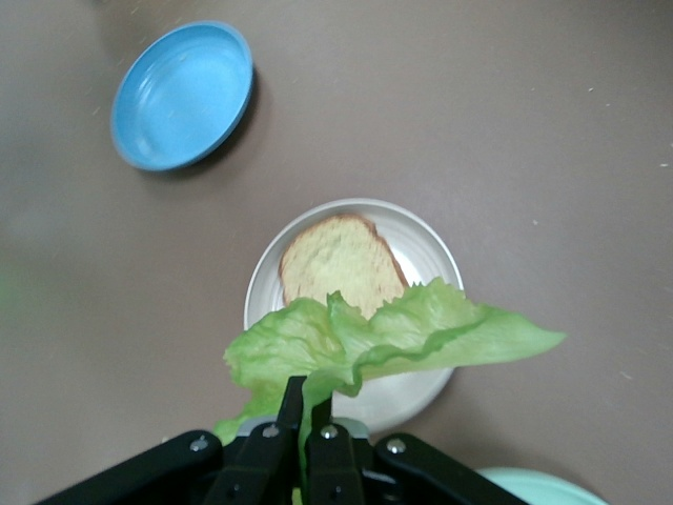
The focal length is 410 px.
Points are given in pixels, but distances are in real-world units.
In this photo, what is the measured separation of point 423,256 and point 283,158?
0.628 feet

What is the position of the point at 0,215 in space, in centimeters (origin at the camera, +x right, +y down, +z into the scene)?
(-47.6, -5.5, 56.6)

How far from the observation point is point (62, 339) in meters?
0.472

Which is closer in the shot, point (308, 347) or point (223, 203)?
point (308, 347)

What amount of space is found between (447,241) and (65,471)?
0.457m

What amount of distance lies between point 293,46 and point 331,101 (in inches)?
3.90

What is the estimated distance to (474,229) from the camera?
1.177 ft

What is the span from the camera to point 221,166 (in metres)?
0.466

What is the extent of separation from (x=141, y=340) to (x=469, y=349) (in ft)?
1.290

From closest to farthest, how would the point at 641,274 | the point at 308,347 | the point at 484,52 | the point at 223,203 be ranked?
the point at 308,347 < the point at 641,274 < the point at 484,52 < the point at 223,203

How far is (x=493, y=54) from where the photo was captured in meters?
0.398

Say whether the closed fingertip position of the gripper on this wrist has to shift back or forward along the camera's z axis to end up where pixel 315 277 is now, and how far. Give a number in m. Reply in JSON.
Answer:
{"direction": "forward", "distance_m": 0.205}

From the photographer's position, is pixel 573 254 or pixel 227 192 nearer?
pixel 573 254

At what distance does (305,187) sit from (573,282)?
261mm

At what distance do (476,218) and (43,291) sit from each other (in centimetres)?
51.6

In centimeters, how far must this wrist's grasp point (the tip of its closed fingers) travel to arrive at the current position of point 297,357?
2.2

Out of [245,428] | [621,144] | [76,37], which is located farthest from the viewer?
[76,37]

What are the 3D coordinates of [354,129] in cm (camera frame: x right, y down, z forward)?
(1.6, -13.0, 42.4)

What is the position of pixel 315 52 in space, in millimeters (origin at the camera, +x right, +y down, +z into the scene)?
(-27, -234, 468)

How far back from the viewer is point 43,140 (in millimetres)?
581

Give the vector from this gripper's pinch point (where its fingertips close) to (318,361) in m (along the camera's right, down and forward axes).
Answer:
(0.002, -0.014, 0.012)

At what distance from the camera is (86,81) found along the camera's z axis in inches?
22.99

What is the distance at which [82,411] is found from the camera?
437 mm

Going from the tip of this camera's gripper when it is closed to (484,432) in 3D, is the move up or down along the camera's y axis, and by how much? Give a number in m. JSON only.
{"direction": "down", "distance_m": 0.079}

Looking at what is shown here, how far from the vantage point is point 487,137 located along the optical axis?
37.8 cm

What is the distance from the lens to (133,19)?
1.932ft
